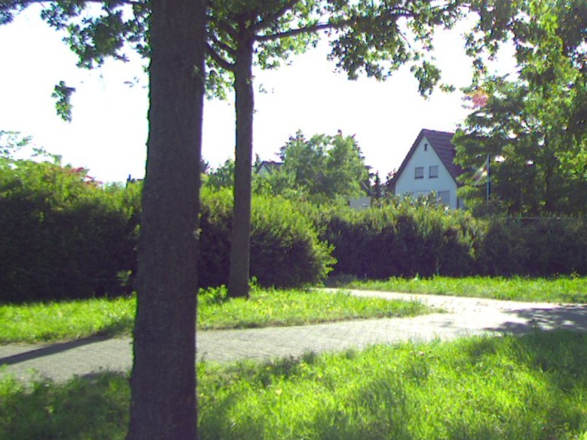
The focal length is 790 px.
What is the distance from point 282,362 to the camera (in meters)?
7.23

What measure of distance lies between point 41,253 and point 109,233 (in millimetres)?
1248

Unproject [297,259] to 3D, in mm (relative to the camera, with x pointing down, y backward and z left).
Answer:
(792, -16459, -103)

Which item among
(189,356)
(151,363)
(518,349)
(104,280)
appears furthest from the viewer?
(104,280)

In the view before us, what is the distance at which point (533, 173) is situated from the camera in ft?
140

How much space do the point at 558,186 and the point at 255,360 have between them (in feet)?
126

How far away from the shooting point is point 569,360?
24.3 ft

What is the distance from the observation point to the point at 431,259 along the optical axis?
25.9 m

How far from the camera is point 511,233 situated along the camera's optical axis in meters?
28.3

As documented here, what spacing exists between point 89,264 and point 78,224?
73 centimetres

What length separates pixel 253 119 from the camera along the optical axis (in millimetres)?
13139

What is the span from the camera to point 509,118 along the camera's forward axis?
148 ft

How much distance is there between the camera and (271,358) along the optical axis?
731cm

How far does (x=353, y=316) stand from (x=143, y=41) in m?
7.85

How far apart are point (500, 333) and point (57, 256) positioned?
8201 millimetres

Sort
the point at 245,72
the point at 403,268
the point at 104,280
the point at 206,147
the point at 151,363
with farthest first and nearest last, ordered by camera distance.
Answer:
the point at 403,268
the point at 104,280
the point at 245,72
the point at 151,363
the point at 206,147

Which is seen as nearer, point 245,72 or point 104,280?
point 245,72

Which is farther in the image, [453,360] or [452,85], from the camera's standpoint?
[452,85]

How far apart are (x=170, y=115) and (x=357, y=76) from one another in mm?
8364

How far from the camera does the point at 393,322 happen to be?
35.4 ft

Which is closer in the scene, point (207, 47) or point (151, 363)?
point (207, 47)

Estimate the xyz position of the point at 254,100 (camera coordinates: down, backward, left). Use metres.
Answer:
(-1.87, -13.09, 0.62)

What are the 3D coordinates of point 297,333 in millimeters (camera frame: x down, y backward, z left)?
(1308, -9488, -73)
